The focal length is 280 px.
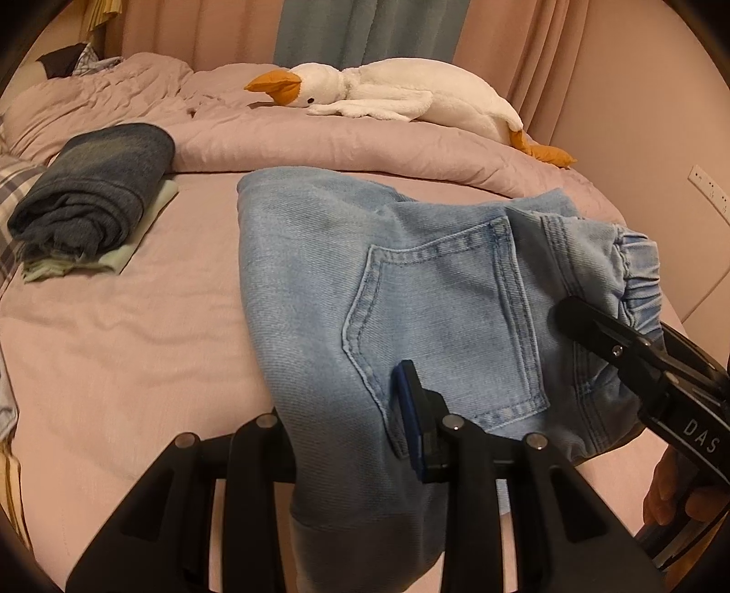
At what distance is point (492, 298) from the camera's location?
0.13 metres

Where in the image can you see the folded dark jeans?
(91, 191)

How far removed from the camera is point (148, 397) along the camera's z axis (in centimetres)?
14.7

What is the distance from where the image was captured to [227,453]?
67 millimetres

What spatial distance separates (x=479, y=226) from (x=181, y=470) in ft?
0.51

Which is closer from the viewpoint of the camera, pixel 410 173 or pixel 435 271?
pixel 435 271

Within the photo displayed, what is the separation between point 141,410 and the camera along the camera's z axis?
13.8 centimetres

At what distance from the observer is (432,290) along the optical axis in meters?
0.13

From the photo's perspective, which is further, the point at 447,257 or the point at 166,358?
the point at 166,358

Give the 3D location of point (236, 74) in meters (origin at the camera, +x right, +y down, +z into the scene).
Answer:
(-0.416, -0.711, 0.600)

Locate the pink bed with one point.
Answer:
(114,346)

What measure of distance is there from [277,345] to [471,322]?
0.09 meters

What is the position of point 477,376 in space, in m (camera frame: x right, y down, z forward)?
(0.051, 0.036, 0.120)

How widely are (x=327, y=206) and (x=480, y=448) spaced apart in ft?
0.36

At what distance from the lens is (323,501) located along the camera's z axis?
0.07 metres

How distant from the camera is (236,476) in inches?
2.09

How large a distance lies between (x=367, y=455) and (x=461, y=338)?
6.9cm

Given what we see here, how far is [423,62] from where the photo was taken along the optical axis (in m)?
0.51

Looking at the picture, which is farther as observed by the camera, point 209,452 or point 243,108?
point 243,108

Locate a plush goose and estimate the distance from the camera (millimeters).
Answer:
(401, 91), 493 millimeters
